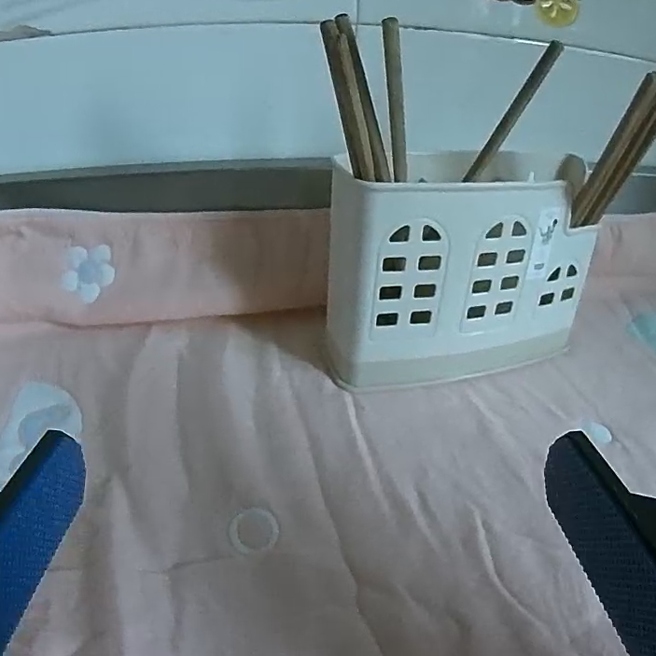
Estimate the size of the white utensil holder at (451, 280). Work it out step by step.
Real span: about 15.6 cm
Edges: (462, 152), (462, 377)
Apparent span = 377 - 152 = 225 px
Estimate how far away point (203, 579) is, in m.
0.24
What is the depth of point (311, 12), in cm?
40.1
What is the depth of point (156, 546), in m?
0.26
